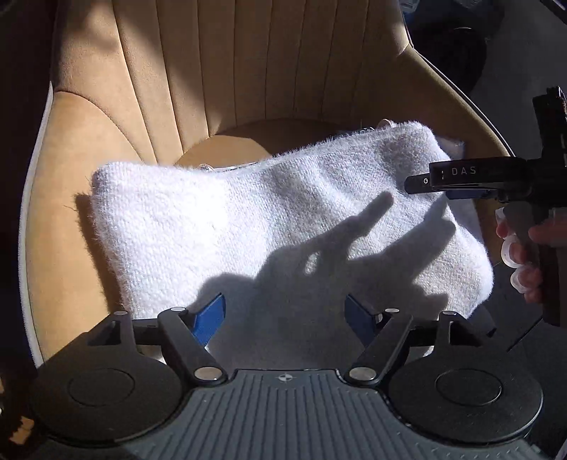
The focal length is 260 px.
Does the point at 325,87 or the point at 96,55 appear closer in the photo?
the point at 96,55

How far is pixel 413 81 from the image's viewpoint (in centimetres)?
28.4

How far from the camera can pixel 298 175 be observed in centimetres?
21.4

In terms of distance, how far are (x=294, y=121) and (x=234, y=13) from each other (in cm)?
19.8

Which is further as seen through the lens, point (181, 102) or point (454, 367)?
point (181, 102)

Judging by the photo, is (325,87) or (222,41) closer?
(222,41)

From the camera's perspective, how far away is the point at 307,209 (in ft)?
0.682

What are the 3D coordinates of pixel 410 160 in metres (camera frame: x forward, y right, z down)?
(0.217, 0.116, -0.068)

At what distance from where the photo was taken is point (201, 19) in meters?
0.211

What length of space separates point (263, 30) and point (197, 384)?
0.353 m

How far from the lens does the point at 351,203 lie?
0.683ft

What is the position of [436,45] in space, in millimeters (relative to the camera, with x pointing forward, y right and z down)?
(518, 437, -546)

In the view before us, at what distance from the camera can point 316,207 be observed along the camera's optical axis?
0.678 feet

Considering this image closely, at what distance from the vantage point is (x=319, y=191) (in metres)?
0.208

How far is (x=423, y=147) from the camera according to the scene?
0.216 meters

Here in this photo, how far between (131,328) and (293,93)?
0.375 metres

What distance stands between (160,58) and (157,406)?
315mm
